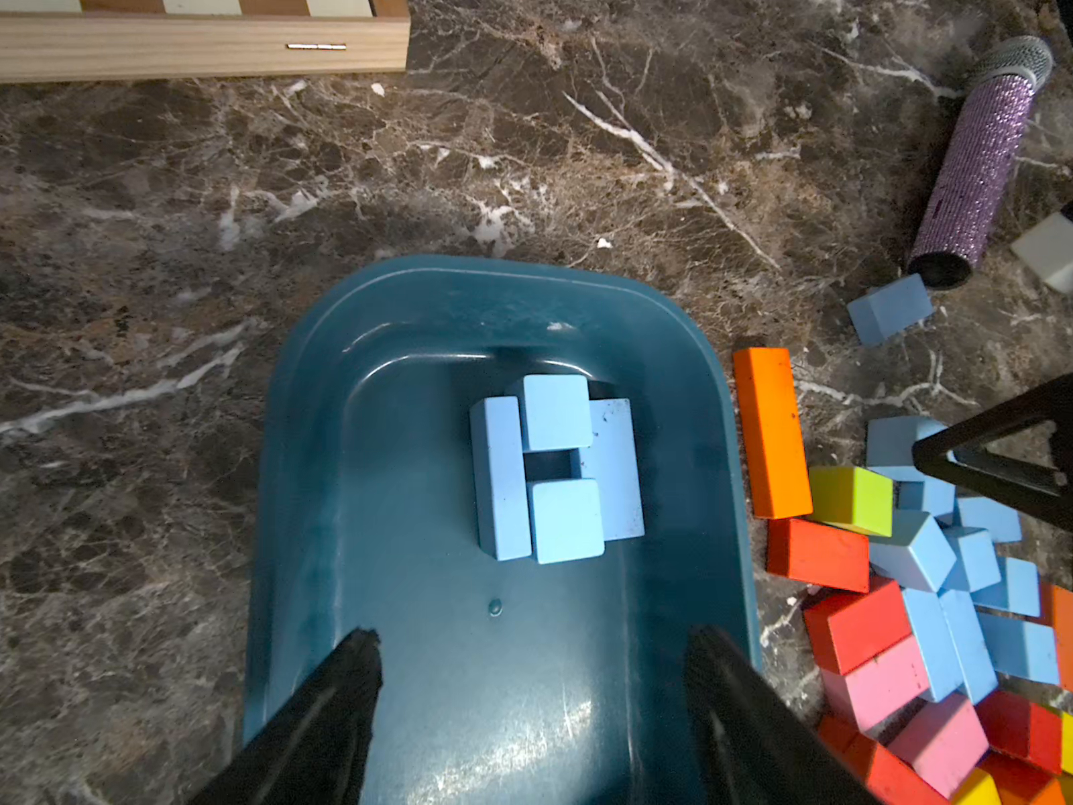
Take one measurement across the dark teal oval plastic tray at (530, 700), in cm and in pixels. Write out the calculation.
Real size ≈ 16.5 cm
Edge pixels: (258, 522), (748, 545)
Apparent size = √((748 - 258)² + (545 - 522)²) = 491 px
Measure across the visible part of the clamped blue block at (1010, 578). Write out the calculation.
Real size ≈ 3.0 cm
Edge pixels: (1004, 610), (1015, 559)
Apparent size = √((1015 - 1004)² + (610 - 559)²) = 52 px
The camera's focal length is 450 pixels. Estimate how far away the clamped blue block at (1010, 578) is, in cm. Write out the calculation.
Depth = focal length × real size / apparent size = 450 × 3.0 / 52 = 26.0 cm
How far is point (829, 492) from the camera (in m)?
0.256
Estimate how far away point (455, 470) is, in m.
0.204
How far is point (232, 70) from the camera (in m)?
0.199
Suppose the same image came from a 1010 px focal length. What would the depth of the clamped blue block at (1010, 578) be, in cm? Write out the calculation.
Depth = focal length × real size / apparent size = 1010 × 3.0 / 52 = 58.3 cm
